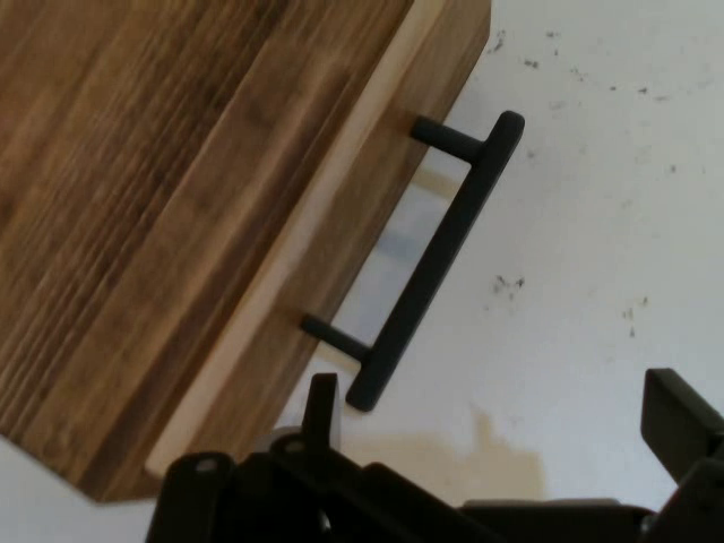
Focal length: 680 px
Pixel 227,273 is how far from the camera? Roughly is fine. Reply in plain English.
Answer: About 12 inches from the camera.
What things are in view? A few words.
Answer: Wooden board with black handle, white surface, gripper
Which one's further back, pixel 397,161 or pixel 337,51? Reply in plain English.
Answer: My answer is pixel 397,161.
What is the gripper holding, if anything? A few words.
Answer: Nothing; its jaws are open
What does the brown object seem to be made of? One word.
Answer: Wood
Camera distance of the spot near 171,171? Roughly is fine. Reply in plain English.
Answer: Roughly 13 inches from the viewpoint.
